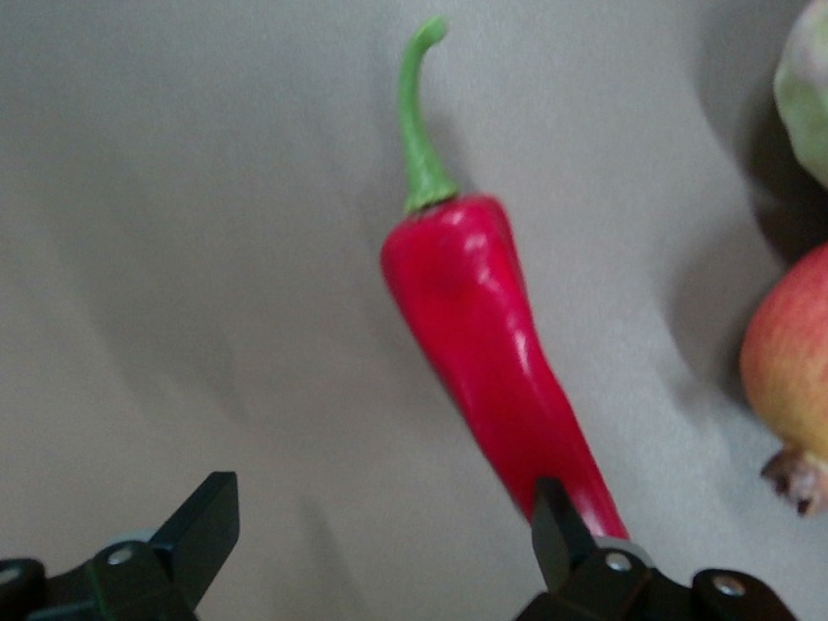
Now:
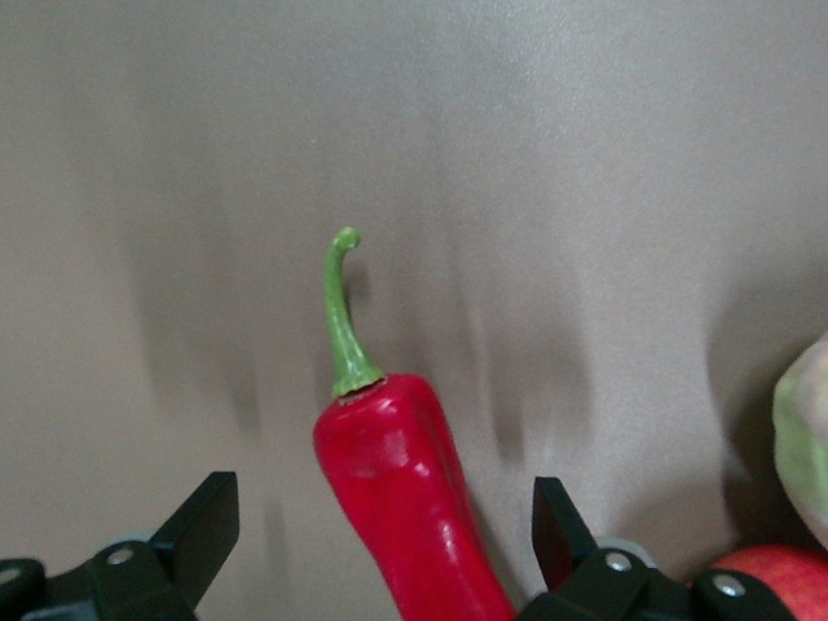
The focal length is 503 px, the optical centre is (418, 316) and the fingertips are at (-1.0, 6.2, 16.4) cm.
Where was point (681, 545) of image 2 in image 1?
[732, 298]
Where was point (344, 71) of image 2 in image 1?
out of view
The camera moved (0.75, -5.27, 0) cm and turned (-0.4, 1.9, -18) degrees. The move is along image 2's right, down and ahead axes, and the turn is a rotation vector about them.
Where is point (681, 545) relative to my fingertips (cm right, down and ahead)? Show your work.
Match in image 1: (732, 298)
Lens distortion: small
Corrected for the turn = (732, 298) rotated by (0.4, -1.9, 18) degrees = (700, 388)
Shift in y = 388 - 545 = -157 px
Pixels from centre = 388 - 316 = 72 px
Depth = (focal length * move down - pixels from centre * move ahead) / shift = (503 * (-5.27) - 72 * 0) / (-157) = (-2650.81 - 0) / (-157) = -2650.81 / (-157) = 16.9 cm
Right of the camera = (x - centre x) * depth / focal length = (681 - 418) * 16.9 / 503 = 8.8 cm
Down from the camera = (y - centre y) * depth / focal length = (545 - 316) * 16.9 / 503 = 7.7 cm
Offset = (right, down, depth) - fingertips = (8.8, 7.7, 16.9) - (-1.0, 6.2, 16.4) = (9.8, 1.5, 0.5) cm
Is that point where the fingertips would close? no
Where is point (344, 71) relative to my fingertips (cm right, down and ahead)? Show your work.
Match in image 1: out of view, so can't triangulate
Depth by eye ≈ 16.6 cm
Right of the camera = (x - centre x) * depth / focal length = (344 - 418) * 16.6 / 503 = -2.4 cm
Down from the camera = (y - centre y) * depth / focal length = (71 - 316) * 16.6 / 503 = -8.1 cm
Offset = (right, down, depth) - fingertips = (-2.4, -8.1, 16.6) - (-1.0, 6.2, 16.4) = (-1.4, -14.3, 0.2) cm
Is that point where the fingertips would close? no
